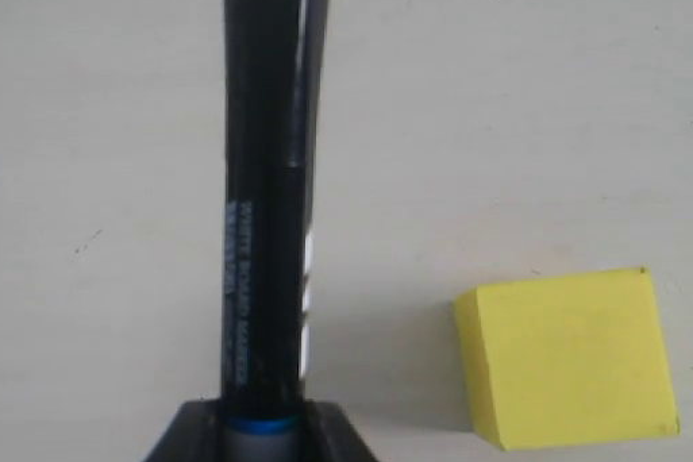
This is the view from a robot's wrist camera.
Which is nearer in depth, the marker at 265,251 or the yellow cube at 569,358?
the marker
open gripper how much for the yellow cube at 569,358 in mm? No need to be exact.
roughly 76 millimetres
